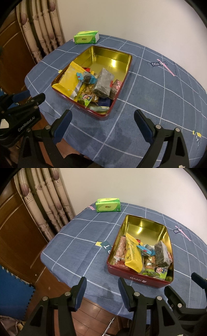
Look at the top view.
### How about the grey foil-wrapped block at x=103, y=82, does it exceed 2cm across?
Yes

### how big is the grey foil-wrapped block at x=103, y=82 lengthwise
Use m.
0.062m

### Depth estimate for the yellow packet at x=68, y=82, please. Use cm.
17.6cm

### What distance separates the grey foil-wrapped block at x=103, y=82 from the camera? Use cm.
17.1cm

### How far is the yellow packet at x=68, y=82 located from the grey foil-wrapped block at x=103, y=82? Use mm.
82mm

